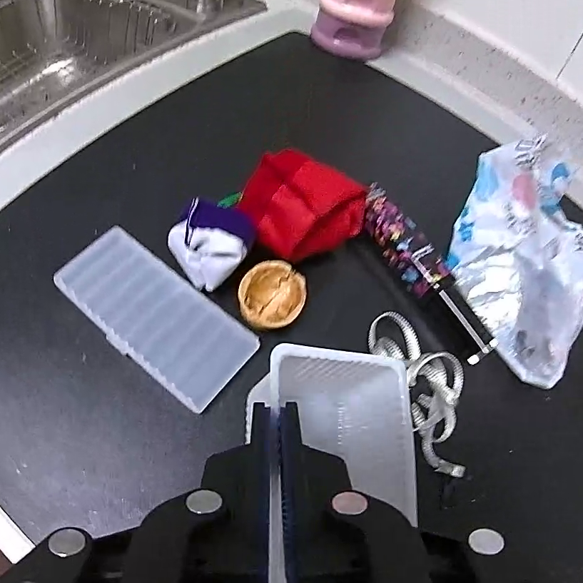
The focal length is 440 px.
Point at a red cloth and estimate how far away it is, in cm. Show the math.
Pixel: (303, 208)
Edges: (250, 178), (349, 238)
Size in pixels = sqrt((349 - 250)**2 + (238 - 178)**2) = 116 px
Physical size ~ 6.3 cm
Depth = focal length * physical size / size in pixels = 440 * 6.3 / 116 = 23.9 cm
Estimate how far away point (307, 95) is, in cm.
33.5
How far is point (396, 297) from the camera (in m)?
0.253
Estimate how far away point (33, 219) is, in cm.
24.6
